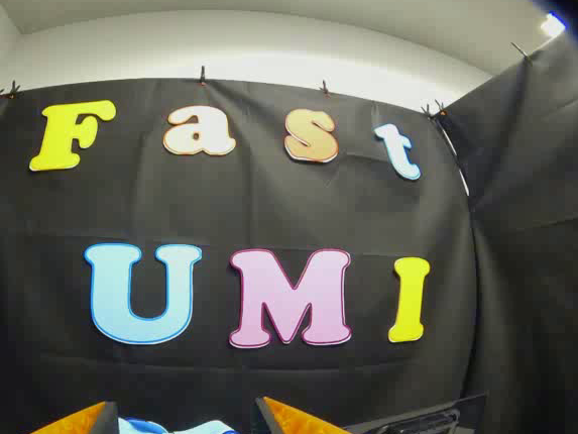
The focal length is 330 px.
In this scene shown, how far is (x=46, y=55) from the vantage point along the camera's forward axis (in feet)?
3.664

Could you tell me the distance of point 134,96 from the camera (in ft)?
3.358

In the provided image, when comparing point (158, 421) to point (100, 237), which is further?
point (100, 237)

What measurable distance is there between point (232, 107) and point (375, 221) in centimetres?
65.6

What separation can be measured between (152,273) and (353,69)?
54.86 inches

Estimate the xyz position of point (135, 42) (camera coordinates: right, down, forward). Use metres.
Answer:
(-0.635, -1.011, 1.236)

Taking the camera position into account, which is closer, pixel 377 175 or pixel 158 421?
pixel 158 421

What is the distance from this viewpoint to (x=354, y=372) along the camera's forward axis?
2.785 feet

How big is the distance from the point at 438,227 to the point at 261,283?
0.715 m

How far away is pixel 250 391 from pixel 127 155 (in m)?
0.886

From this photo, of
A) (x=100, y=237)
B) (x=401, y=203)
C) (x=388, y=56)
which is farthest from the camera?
(x=388, y=56)

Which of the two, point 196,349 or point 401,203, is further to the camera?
point 401,203

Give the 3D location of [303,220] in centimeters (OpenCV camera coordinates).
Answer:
(4.3, 1.1, 98.0)

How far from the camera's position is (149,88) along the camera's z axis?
1054 millimetres

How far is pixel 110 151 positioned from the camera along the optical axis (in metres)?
0.910

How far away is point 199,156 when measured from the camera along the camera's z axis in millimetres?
978

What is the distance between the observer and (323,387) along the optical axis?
2.653 feet

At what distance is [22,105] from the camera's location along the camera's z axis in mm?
902

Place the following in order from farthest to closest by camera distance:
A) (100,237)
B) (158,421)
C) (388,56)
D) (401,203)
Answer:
1. (388,56)
2. (401,203)
3. (100,237)
4. (158,421)

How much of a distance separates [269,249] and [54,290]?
0.630 m

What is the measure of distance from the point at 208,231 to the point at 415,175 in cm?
81.4

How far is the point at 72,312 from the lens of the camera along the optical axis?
2.280 feet

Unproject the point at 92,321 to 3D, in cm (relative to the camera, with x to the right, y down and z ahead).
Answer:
(-51.1, 31.6, 70.3)
